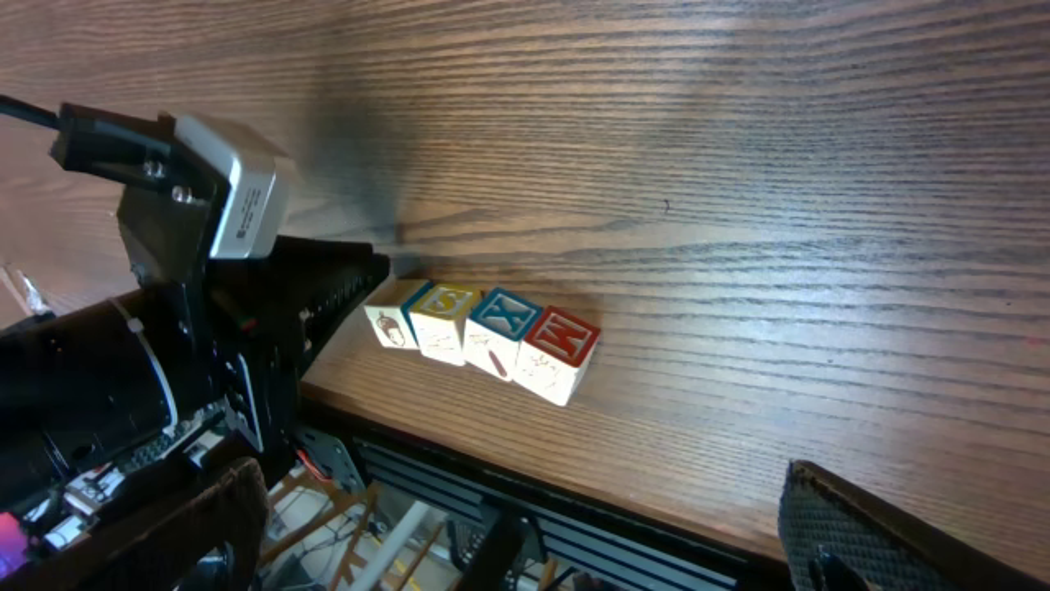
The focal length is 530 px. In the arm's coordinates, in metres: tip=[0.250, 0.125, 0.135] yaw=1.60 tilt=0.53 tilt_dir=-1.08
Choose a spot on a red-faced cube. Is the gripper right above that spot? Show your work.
Red-faced cube: at (560, 342)
Where the gripper would land: (706, 177)
Error right in the image ≈ -0.047 m
Error up in the image ≈ -0.088 m
Image right, in the arm's axes = (cos(yaw), sin(yaw)) = (cos(1.60), sin(1.60)) = (-0.029, 1.000)
Image up, in the arm's axes = (-sin(yaw), cos(yaw)) = (-1.000, -0.029)
Move = error right * image right + error up * image up = -0.047 * (-0.029, 1.000) + (-0.088) * (-1.000, -0.029) = (0.089, -0.044) m
Goal = tip + move = (0.250, 0.125) + (0.089, -0.044) = (0.339, 0.081) m
Distance to move = sqrt(0.089^2 + (-0.044)^2) = 0.099 m
Lined up (within 0.02 m)? 0.099 >= 0.02, so no
